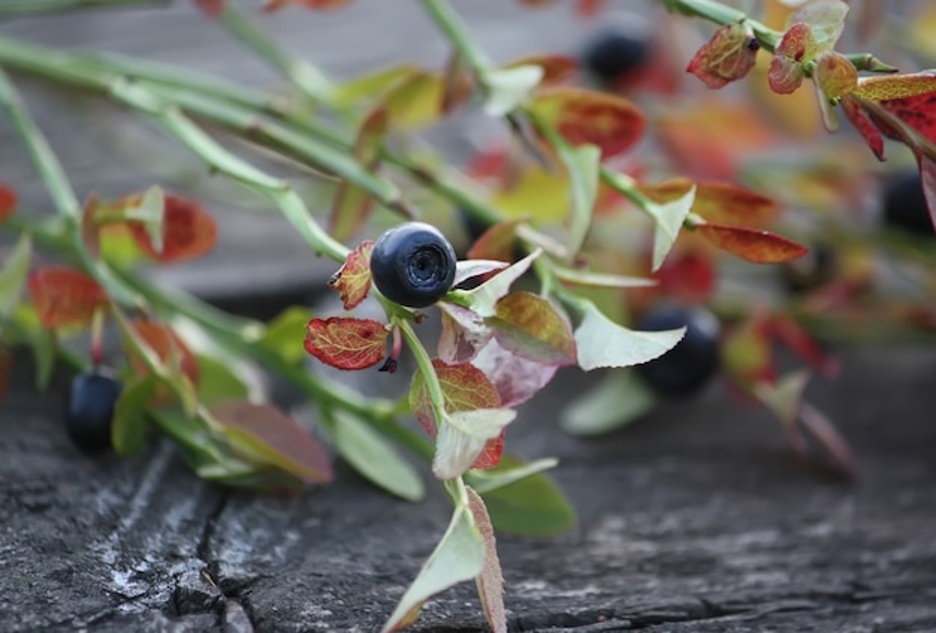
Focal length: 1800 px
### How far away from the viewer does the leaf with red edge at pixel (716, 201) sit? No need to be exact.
6 inches or so.

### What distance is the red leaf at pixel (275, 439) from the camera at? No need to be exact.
Somewhere near 6 inches.

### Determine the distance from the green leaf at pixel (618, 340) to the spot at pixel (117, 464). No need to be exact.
It comes to 2 inches.

